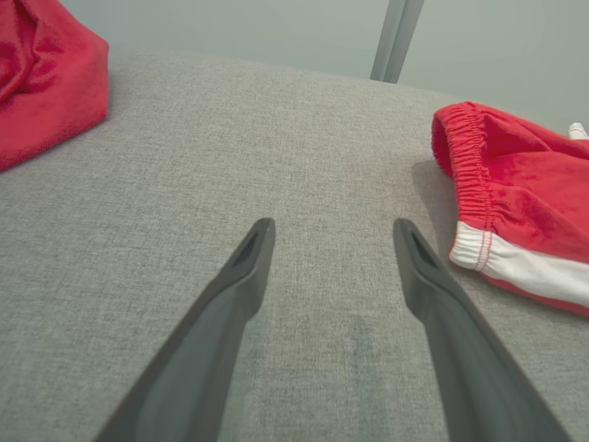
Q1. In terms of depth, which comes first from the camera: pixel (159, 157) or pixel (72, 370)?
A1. Pixel (72, 370).

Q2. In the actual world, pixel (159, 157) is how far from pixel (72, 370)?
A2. 12.7 cm.

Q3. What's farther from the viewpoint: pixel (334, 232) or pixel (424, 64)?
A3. Pixel (424, 64).

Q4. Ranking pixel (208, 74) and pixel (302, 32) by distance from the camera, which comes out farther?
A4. Pixel (302, 32).

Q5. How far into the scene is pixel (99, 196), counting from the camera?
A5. 17.6 cm.

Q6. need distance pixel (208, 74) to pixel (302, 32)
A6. 39.6 cm.

